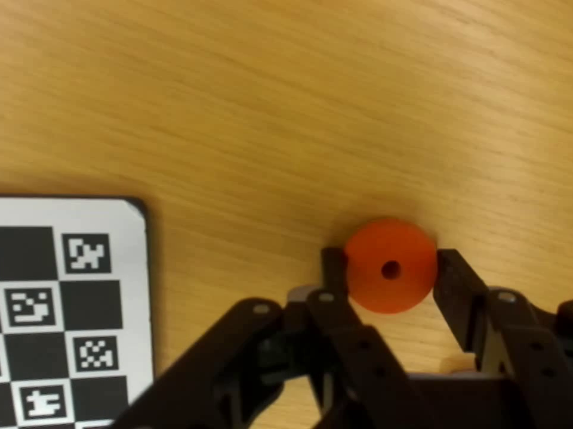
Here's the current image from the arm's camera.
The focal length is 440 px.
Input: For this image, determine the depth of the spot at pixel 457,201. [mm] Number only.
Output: 162
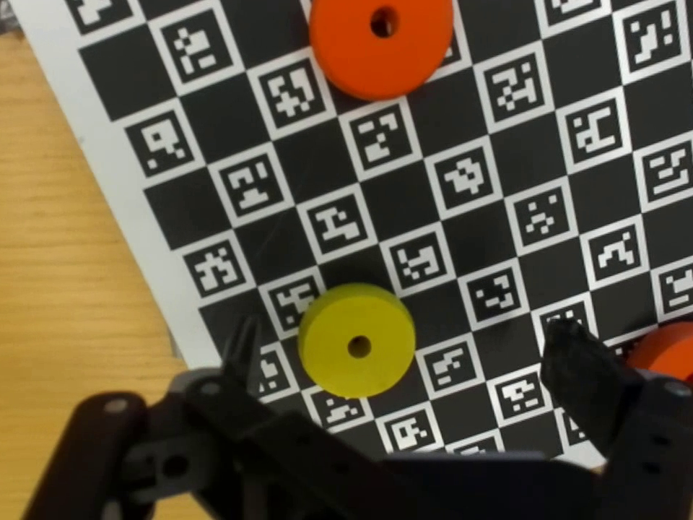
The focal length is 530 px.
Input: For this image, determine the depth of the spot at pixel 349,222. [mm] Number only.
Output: 160
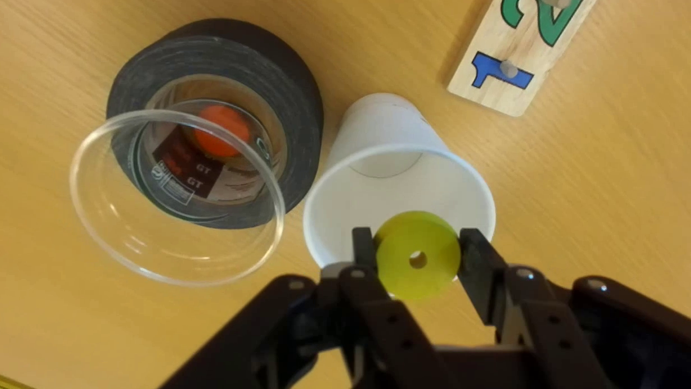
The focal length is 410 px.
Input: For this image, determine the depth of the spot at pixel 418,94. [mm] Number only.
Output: 269
